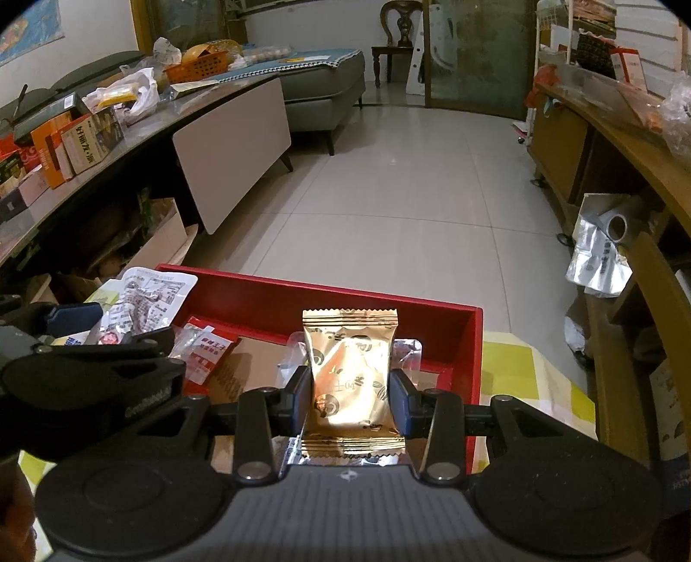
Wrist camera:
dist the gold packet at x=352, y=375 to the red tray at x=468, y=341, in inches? 3.7
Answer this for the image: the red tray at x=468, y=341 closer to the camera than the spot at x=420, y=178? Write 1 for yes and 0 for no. 1
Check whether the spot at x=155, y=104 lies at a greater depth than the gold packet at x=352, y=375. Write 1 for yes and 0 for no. 1
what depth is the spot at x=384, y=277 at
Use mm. 724
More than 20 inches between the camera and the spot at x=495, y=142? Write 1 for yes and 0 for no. 1
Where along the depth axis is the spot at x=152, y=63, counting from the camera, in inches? 41.0
